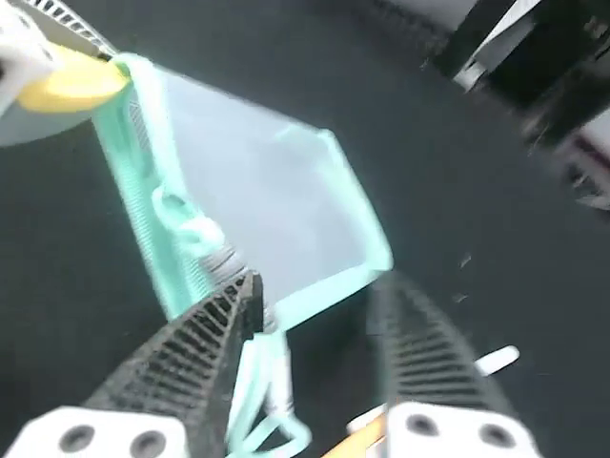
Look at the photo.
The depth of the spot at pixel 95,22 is 35 cm.
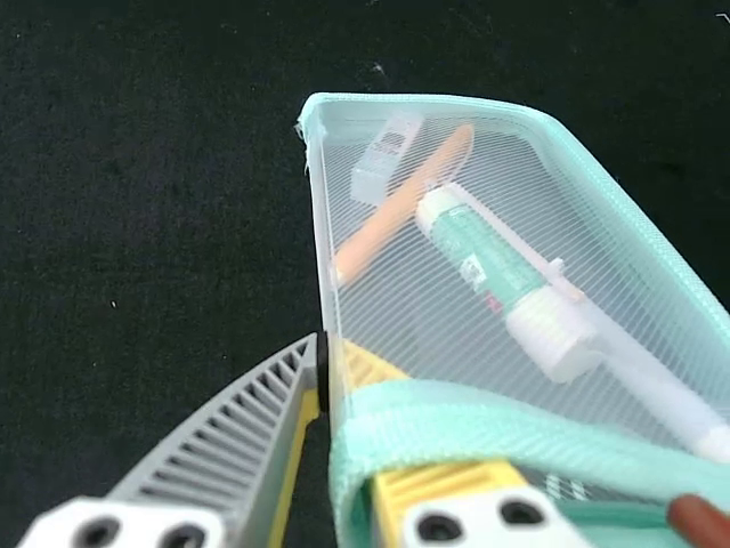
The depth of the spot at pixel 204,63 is 32 cm.
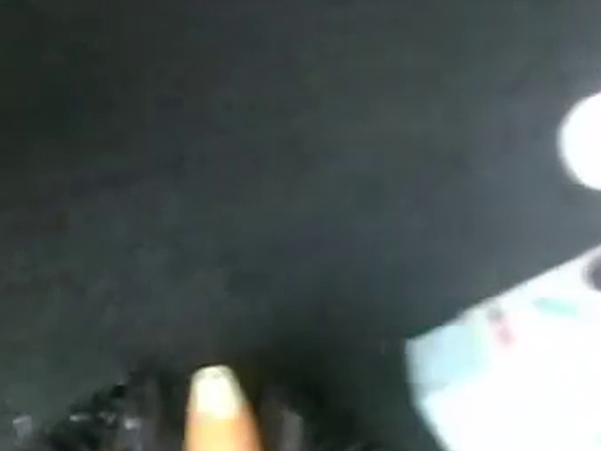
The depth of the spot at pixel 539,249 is 11 cm.
